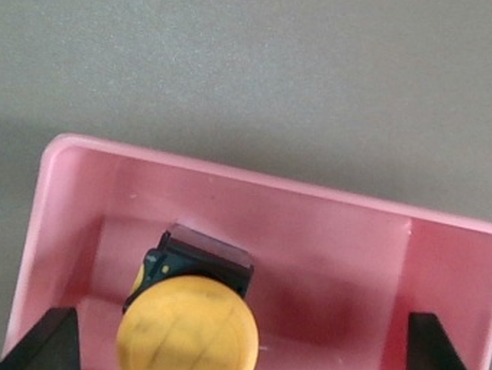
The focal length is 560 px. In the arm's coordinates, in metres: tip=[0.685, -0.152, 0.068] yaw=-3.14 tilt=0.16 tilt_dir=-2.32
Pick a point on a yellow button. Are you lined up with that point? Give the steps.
Yellow button: pixel (188, 344)
Going straight down, the gripper lands at: (248, 325)
Error right in the image ≈ -0.017 m
Error up in the image ≈ 0.000 m
Image right, in the arm's axes = (cos(yaw), sin(yaw)) = (cos(-3.14), sin(-3.14)) = (-1.000, -0.002)
Image up, in the arm's axes = (-sin(yaw), cos(yaw)) = (0.002, -1.000)
Move = error right · image right + error up · image up = -0.017 · (-1.000, -0.002) + 0.000 · (0.002, -1.000) = (0.017, 0.000) m
Target = tip + move = (0.685, -0.152) + (0.017, 0.000) = (0.702, -0.152) m
Distance to move = √(0.017² + 0.000²) = 0.017 m
Lined up (within 0.02 m)? 0.017 < 0.02, so yes
